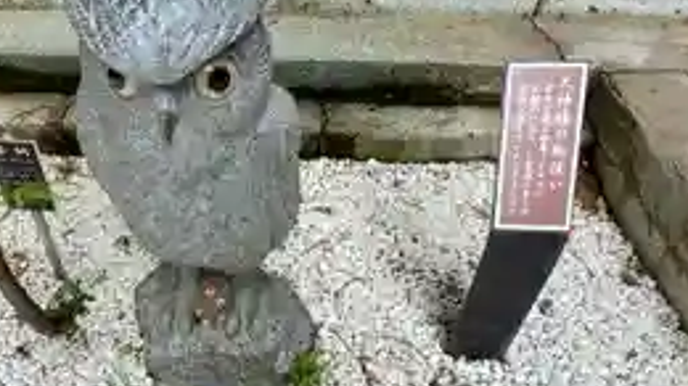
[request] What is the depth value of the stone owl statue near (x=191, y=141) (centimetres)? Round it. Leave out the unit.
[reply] 118
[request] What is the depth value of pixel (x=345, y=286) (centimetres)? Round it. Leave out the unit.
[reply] 191
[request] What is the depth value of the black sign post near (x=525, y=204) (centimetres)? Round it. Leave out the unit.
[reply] 142
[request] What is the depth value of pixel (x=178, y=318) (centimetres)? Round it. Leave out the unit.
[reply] 152
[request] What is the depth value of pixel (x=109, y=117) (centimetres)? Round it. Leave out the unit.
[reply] 120
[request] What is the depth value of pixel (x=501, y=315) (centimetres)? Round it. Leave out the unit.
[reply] 163
